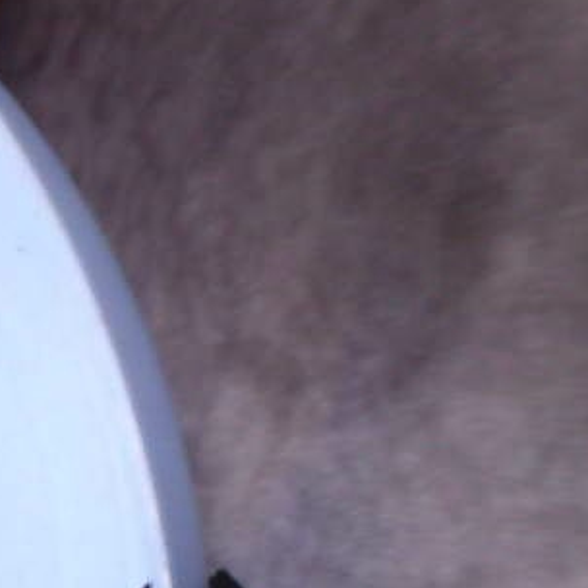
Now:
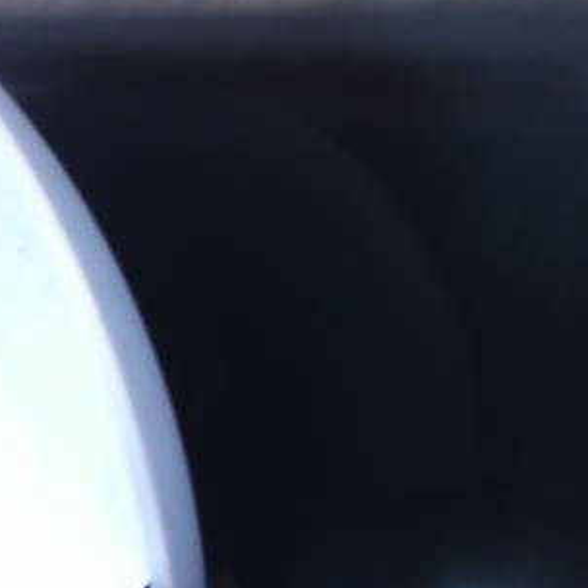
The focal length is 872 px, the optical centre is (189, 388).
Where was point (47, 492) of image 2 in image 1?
out of view
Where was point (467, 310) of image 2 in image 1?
out of view
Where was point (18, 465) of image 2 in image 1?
out of view
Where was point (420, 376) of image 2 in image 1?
out of view
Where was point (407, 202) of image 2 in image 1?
out of view
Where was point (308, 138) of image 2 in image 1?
out of view
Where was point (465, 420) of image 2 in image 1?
out of view
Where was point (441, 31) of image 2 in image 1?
out of view
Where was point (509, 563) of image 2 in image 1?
out of view
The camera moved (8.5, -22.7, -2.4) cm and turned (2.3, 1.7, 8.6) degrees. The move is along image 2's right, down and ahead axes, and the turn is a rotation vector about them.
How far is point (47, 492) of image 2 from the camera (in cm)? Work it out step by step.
Same point in image 1: out of view, so can't triangulate
Depth ≈ 14.2 cm
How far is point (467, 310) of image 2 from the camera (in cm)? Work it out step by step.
Same point in image 1: out of view, so can't triangulate
Depth ≈ 12.1 cm
